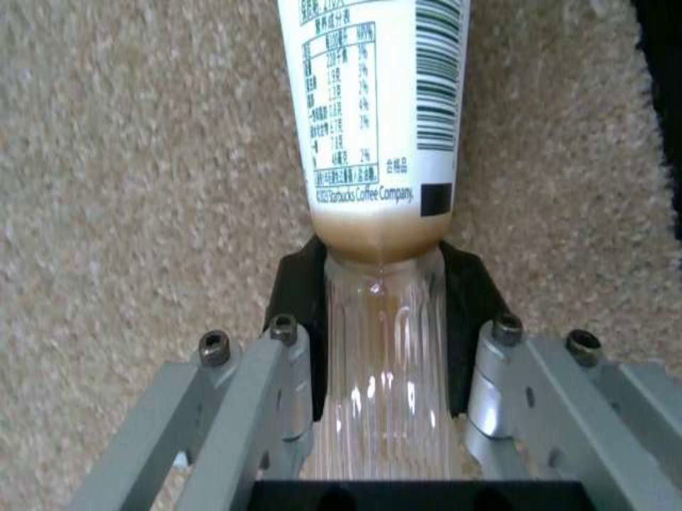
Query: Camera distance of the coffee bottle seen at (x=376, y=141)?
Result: 9.1 cm
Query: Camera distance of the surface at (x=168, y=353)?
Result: 14.2 cm
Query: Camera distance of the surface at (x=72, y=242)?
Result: 13.7 cm
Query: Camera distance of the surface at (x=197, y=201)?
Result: 13.2 cm
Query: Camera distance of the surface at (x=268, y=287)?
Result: 13.6 cm
